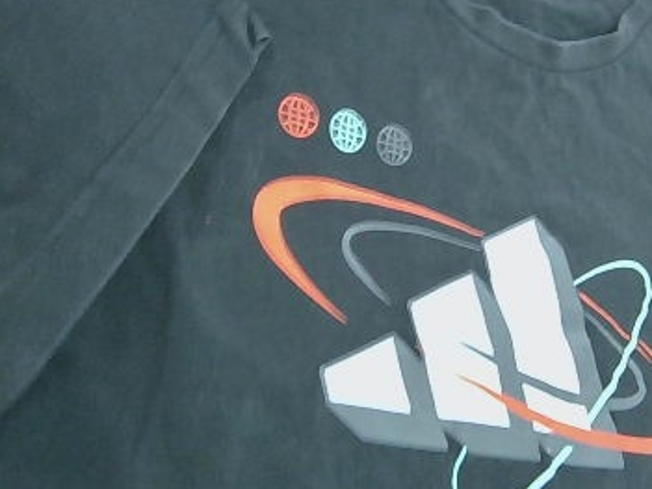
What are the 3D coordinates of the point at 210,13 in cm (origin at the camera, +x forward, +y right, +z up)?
(34.7, -4.5, 9.0)

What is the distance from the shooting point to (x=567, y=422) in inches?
15.74

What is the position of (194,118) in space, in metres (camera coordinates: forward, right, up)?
(0.334, -0.049, 0.048)

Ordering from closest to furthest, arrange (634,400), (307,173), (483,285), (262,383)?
(262,383) → (307,173) → (483,285) → (634,400)

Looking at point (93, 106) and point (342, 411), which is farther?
point (342, 411)

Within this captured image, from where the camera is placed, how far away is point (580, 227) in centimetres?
42.4

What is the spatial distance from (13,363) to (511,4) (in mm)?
286

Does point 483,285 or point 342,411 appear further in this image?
point 483,285

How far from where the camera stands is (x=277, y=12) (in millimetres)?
362

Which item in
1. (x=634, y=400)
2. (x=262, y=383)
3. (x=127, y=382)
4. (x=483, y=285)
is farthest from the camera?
(x=634, y=400)

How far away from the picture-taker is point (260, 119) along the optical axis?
0.35 metres

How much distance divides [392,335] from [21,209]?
0.15 meters

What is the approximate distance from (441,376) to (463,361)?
0.01 metres

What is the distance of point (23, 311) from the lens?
28.5 centimetres

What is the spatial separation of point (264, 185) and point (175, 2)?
77 mm

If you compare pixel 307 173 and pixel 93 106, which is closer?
pixel 93 106

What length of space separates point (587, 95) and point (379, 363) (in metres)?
0.19

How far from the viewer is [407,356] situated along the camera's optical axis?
0.37 metres

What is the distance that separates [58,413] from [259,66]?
153 mm

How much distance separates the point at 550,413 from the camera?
396mm

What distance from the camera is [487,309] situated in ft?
1.28

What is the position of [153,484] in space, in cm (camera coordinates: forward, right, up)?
(30.6, -6.0, -8.3)

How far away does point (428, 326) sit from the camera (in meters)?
0.37
